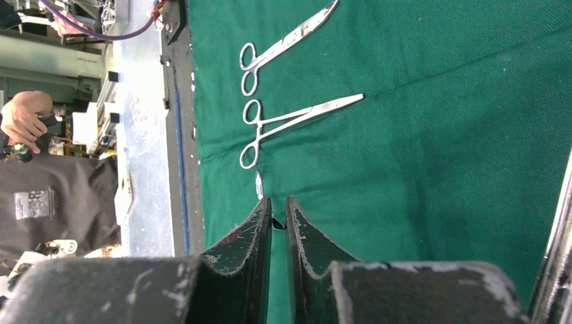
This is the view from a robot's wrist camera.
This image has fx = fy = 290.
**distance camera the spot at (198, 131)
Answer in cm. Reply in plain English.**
Measured from the camera, the spot at (198, 131) is 38.5 cm away.

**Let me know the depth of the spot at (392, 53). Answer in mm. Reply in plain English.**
The spot at (392, 53) appears at a camera distance of 167 mm.

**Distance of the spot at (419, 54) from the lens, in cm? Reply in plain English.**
The distance between the lens and the spot at (419, 54) is 15.5 cm.

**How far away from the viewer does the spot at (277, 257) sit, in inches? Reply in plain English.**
The distance from the camera to the spot at (277, 257) is 10.1 in.

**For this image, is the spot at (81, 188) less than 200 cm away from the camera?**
yes

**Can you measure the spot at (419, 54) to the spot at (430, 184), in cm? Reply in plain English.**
A straight line from the spot at (419, 54) to the spot at (430, 184) would be 6.9 cm long.

